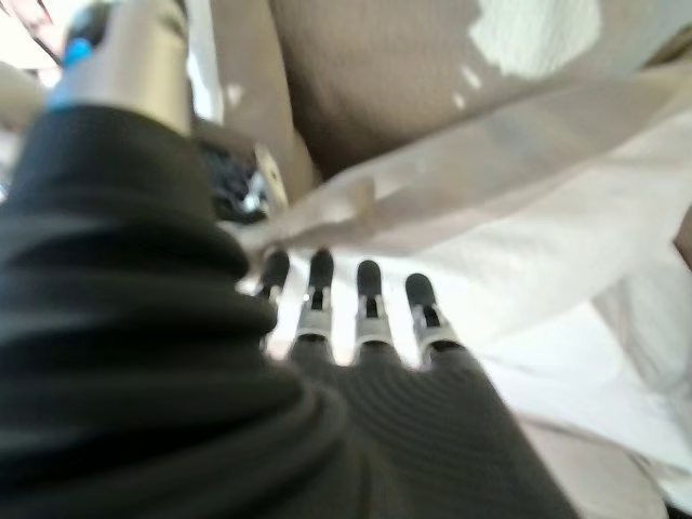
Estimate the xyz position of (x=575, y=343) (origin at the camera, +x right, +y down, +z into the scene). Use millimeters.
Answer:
(395, 120, 479)

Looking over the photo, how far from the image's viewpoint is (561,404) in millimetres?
629

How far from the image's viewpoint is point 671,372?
45.2 centimetres

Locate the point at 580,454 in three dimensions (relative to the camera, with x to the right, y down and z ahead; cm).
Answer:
(56.2, 40.3, 66.3)

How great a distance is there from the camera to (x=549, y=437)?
727 mm

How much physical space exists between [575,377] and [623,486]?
0.301 metres

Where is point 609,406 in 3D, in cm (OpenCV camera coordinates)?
(50.3, 24.2, 53.3)

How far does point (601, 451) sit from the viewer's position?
2.069 feet

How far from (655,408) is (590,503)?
1.084 feet

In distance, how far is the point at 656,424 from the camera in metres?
0.491

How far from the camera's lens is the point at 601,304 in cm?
42.4

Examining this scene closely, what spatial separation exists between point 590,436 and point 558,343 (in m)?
0.337

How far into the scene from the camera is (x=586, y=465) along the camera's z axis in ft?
2.127

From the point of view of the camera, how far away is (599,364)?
1.571ft

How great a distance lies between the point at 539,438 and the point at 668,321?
0.458 m

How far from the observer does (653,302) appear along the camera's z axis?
433 millimetres
